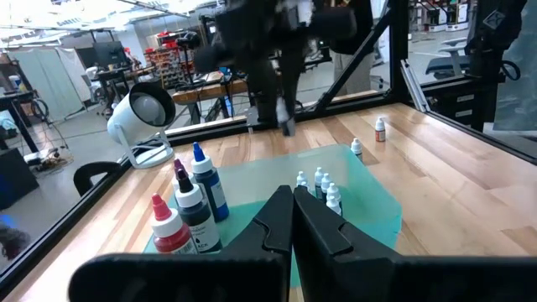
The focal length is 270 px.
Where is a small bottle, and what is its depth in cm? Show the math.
Pixel: (172, 239)
Edge pixels: (154, 231), (182, 221)
Apparent size = √((182 - 154)² + (231 - 221)²) = 30 px
Actual size ≈ 2.6 cm
Distance = focal length × actual size / apparent size = 270 × 2.6 / 30 = 23.4 cm
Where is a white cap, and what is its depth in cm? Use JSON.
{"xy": [320, 173], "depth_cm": 36.4}
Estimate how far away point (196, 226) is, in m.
0.29
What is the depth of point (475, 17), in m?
0.75
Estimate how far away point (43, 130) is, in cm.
385.7
